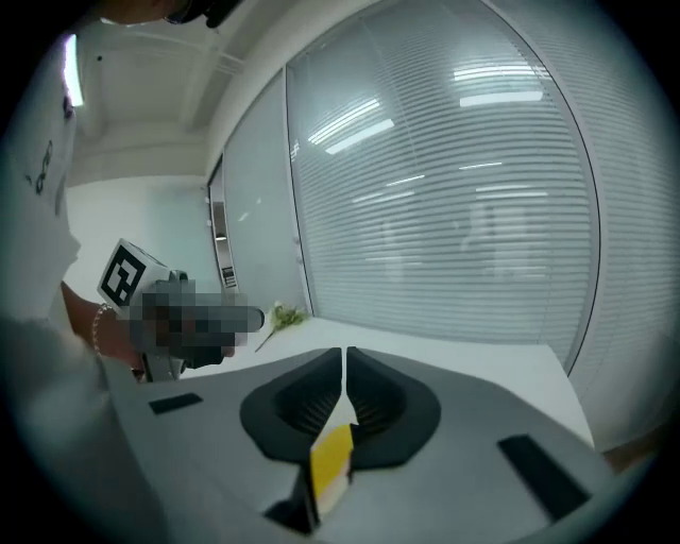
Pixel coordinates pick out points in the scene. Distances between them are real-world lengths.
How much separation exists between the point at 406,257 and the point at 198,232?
2.616 m

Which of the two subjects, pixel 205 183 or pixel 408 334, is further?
pixel 205 183

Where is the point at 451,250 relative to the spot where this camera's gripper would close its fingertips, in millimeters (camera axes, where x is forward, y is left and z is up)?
(301, -323, 110)

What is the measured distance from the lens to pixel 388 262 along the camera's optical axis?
532mm

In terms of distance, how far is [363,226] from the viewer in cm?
55.8

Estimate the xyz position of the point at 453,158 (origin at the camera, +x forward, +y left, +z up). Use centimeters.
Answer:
(34.4, -31.6, 31.4)

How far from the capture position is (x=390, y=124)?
414 millimetres

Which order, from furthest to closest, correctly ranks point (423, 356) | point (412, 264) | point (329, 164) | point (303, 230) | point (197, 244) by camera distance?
point (197, 244) → point (303, 230) → point (329, 164) → point (412, 264) → point (423, 356)

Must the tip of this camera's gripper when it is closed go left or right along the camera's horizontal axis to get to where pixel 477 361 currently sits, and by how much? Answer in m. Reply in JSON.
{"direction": "right", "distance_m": 0.358}

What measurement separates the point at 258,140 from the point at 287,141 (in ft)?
1.237

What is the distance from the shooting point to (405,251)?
490 millimetres

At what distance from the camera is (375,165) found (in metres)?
0.481

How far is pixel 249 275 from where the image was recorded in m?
1.201

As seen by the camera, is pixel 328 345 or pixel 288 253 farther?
pixel 288 253

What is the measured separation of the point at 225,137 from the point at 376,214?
187.1 cm

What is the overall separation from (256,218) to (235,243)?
502 millimetres

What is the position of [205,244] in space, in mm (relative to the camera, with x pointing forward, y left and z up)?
(1867, 1920, 356)

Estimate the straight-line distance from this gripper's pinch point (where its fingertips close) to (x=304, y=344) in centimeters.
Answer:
48.7

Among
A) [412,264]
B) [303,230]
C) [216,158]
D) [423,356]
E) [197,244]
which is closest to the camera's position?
[423,356]

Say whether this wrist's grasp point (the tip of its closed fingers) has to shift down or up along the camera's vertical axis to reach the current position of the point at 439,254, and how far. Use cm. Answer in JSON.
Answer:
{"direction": "up", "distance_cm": 9.9}

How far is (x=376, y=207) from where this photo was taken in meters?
0.515

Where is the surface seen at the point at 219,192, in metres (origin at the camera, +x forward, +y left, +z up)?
(1.823, 1.721, 1.093)

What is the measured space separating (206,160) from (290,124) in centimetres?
220.6

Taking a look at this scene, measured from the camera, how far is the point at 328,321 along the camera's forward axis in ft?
2.280

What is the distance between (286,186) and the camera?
0.741m

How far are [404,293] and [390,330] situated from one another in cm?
15.9

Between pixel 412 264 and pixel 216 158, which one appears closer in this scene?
pixel 412 264
